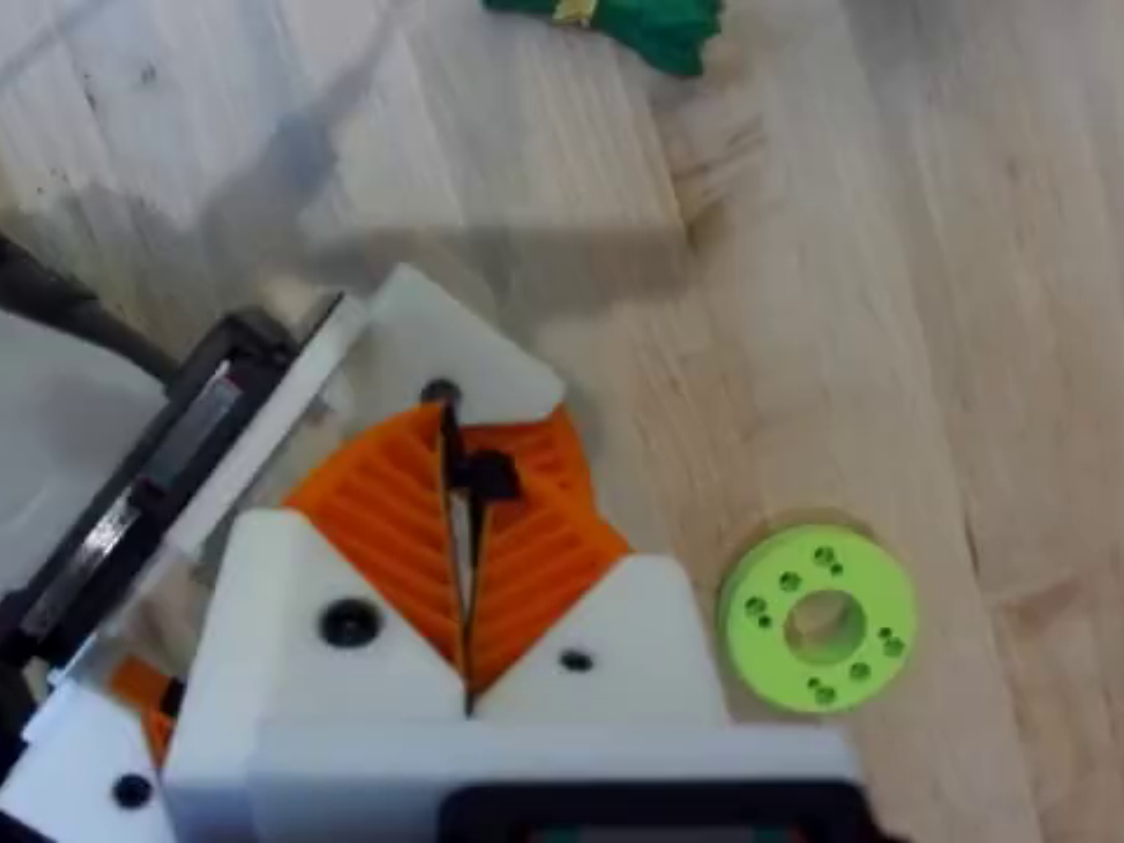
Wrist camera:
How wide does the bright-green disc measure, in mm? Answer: 86mm.
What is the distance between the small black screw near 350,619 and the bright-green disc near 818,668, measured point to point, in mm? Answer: 336mm.
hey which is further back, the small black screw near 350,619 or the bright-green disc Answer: The bright-green disc.
